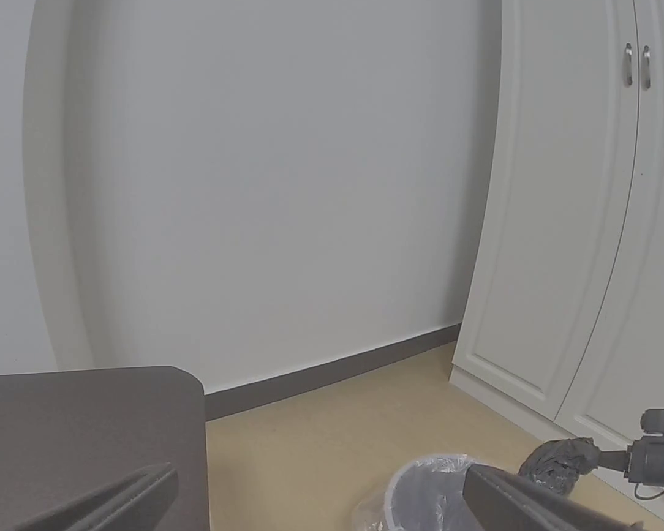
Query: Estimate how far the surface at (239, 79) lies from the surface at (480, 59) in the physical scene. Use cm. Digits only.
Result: 97.5
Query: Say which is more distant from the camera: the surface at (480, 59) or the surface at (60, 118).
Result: surface at (480, 59)
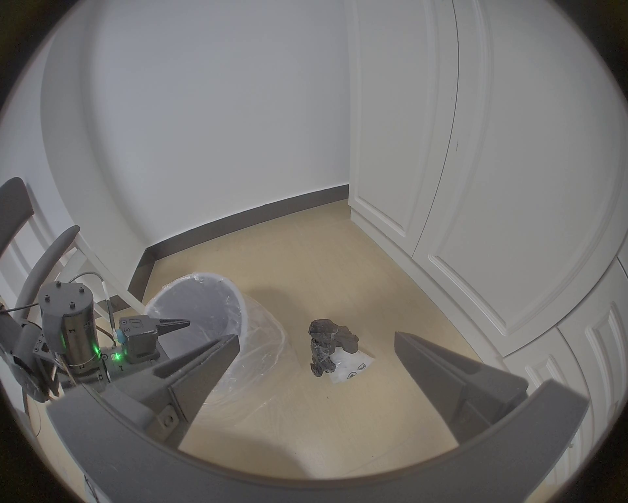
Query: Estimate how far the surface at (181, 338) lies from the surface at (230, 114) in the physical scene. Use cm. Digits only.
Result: 77.5
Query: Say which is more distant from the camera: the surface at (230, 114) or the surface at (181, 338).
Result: surface at (230, 114)
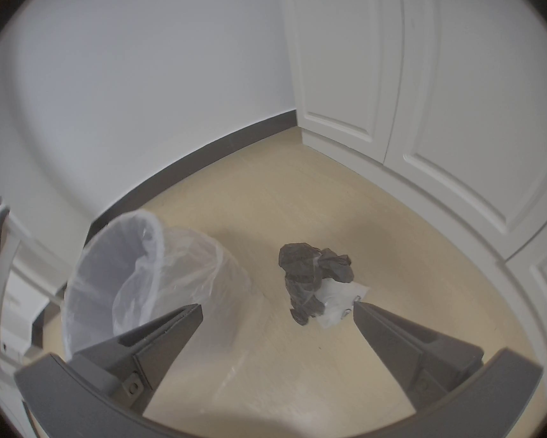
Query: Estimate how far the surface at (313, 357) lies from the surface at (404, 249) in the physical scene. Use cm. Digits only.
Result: 31.3
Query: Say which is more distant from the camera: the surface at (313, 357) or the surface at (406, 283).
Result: surface at (406, 283)
